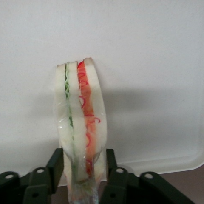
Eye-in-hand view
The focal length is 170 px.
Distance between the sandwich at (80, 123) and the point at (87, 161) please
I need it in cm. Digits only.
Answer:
3.5
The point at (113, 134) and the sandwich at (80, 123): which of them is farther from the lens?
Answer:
point at (113, 134)
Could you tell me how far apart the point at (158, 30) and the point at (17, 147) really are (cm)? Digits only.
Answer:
24.8
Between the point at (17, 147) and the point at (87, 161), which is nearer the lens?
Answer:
point at (87, 161)
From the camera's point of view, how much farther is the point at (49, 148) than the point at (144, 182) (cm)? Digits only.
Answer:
13.0
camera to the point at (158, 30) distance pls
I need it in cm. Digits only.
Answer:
21.3
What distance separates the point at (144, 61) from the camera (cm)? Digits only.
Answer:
22.0
